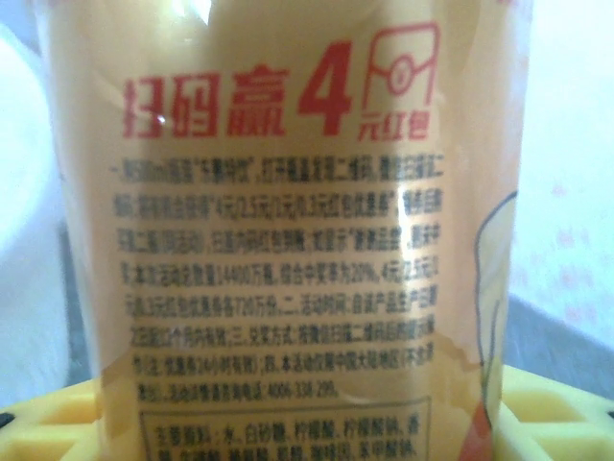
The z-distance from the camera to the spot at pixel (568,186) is 53.6 cm.
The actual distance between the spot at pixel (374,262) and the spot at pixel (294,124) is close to 2.4 cm.
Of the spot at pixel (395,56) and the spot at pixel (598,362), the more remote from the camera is the spot at pixel (598,362).
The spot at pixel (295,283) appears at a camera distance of 5.7 cm.
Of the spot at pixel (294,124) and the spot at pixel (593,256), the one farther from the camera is the spot at pixel (593,256).
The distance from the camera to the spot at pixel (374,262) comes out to 5.7 cm.
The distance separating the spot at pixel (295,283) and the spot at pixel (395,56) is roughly 3.6 cm.
